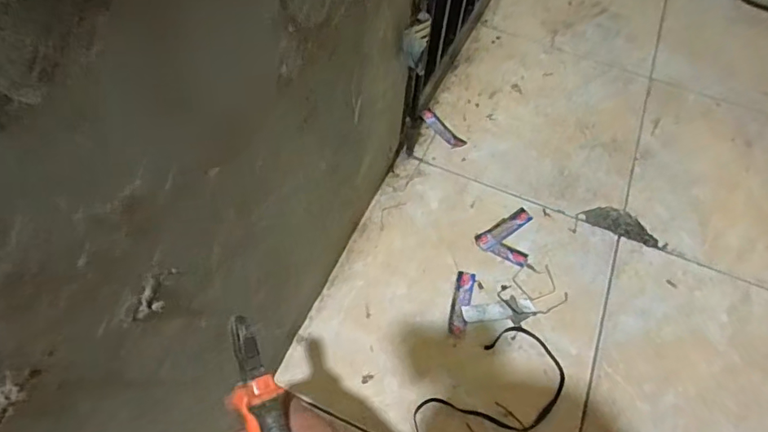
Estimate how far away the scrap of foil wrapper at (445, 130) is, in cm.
83.3
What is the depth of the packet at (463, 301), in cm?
64.9
